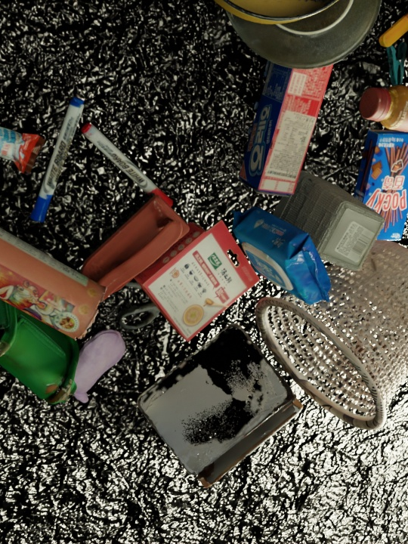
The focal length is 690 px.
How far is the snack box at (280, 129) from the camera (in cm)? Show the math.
Endpoints: (299, 68), (267, 192)
Actual span ≈ 15.5 cm
Span in pixels = √((299 - 267)² + (192 - 68)²) = 128 px
Distance = focal length × actual span / span in pixels = 690 × 15.5 / 128 = 83.6 cm
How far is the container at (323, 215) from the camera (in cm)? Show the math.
Endpoints: (282, 198), (365, 257)
Actual span ≈ 13.2 cm
Span in pixels = √((365 - 282)² + (257 - 198)²) = 102 px
Distance = focal length × actual span / span in pixels = 690 × 13.2 / 102 = 89.3 cm
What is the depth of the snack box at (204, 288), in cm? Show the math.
Endpoints: (158, 309), (236, 241)
Actual span ≈ 13.1 cm
Span in pixels = √((236 - 158)² + (309 - 241)²) = 103 px
Distance = focal length × actual span / span in pixels = 690 × 13.1 / 103 = 87.8 cm
